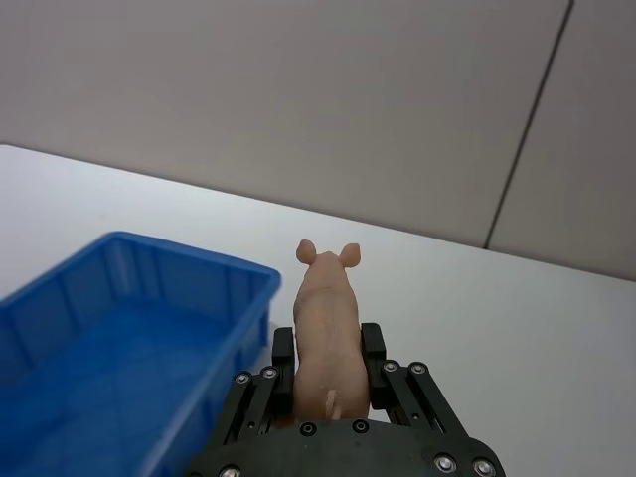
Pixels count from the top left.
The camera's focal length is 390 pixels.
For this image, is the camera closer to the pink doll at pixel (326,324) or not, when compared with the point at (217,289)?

Yes.

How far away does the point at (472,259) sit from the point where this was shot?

50.6 centimetres.

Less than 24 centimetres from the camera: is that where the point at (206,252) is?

No.

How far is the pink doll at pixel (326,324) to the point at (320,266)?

3.1 centimetres.

